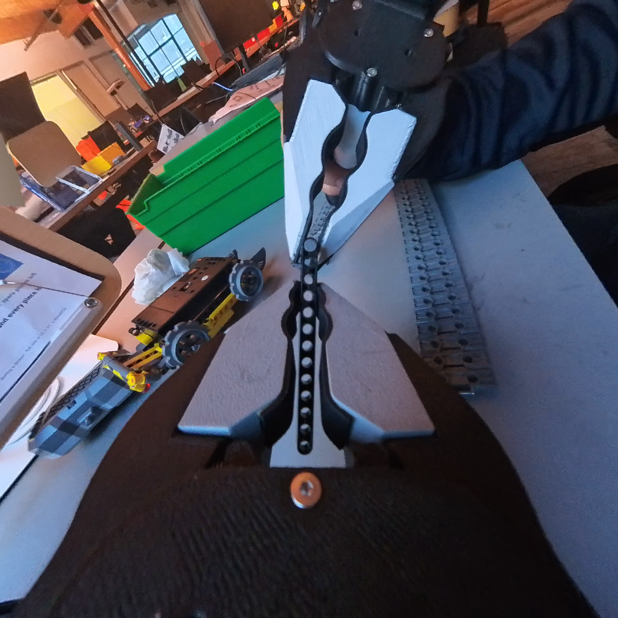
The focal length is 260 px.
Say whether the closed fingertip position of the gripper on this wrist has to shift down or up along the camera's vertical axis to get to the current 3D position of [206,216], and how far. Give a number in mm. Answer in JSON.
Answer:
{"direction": "up", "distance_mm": 133}

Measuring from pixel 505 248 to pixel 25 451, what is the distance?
1.703ft

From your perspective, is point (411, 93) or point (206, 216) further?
point (206, 216)

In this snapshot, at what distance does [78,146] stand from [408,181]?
510.8 cm

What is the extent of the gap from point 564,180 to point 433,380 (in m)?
1.497

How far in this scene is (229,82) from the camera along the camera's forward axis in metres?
2.997

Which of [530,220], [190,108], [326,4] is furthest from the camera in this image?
[190,108]

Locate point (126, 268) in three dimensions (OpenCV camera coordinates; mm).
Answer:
(-386, -85, 549)

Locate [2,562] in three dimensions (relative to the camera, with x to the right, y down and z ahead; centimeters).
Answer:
(-25.7, 21.2, 21.7)

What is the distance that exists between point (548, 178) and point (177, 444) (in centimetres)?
157.2

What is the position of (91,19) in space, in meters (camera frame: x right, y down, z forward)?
(-4.180, -5.551, 4.977)

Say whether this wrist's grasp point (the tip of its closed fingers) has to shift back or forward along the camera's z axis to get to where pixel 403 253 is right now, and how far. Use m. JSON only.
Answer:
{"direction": "forward", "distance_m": 0.090}

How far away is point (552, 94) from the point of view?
8.45 inches

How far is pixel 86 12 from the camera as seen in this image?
4742 millimetres

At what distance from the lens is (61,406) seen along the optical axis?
250mm

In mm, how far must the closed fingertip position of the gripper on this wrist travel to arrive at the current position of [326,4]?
982

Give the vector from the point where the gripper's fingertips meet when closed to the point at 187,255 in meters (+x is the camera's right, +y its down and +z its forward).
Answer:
(-0.212, -0.079, 0.301)

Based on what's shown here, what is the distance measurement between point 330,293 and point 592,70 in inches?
11.72

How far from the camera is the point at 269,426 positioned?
0.230ft

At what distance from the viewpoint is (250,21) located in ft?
3.408

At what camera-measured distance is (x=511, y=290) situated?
178 mm

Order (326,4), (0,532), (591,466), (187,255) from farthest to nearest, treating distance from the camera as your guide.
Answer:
(326,4)
(187,255)
(0,532)
(591,466)

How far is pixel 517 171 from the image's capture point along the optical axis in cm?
24.4

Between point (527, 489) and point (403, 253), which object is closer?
point (527, 489)

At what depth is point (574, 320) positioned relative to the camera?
15.2 cm

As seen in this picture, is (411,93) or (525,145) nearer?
(411,93)

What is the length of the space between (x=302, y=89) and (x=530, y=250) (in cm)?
19.0
